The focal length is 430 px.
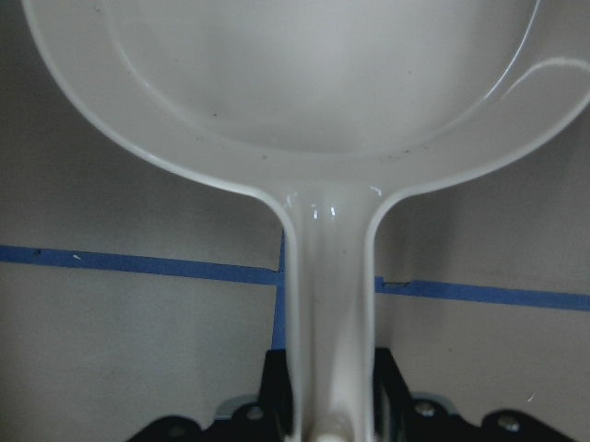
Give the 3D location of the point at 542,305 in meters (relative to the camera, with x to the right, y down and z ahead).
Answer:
(0.139, 0.047, 0.241)

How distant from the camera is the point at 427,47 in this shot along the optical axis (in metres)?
0.20

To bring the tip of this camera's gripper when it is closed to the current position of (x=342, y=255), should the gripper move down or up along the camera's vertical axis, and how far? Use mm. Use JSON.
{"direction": "up", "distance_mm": 46}

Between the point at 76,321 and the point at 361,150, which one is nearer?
the point at 361,150

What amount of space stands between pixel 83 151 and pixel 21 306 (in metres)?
0.10

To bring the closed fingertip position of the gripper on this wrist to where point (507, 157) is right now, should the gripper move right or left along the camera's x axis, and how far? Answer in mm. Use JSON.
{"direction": "right", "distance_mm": 64}

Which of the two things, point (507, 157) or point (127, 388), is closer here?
point (507, 157)

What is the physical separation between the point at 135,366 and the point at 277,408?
6.47 inches

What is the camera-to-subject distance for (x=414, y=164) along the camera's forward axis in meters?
0.18

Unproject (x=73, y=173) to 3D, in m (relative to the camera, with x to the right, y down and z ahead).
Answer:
(-0.116, -0.026, 0.223)

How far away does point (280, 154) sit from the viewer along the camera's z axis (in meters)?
0.21

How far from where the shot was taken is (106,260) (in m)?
0.24

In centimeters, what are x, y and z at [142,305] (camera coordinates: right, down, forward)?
(-8.7, 4.7, 24.4)

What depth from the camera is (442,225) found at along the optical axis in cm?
22.9

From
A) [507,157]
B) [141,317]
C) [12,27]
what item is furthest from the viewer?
[141,317]

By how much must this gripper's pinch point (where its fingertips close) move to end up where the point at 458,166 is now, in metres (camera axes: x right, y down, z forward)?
(0.050, -0.079, 0.004)

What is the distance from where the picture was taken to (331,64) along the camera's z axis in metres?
0.20

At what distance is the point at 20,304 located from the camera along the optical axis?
0.24 m

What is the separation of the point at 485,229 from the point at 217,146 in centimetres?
14.7

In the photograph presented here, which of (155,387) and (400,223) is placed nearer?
(400,223)

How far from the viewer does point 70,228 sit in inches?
9.12

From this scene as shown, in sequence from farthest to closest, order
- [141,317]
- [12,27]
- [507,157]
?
[141,317] → [12,27] → [507,157]

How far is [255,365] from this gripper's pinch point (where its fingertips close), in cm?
10.4

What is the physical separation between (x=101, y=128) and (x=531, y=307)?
0.773 feet

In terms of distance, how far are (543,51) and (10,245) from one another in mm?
285

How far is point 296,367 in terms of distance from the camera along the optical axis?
0.15 meters

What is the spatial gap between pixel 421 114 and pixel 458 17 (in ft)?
0.15
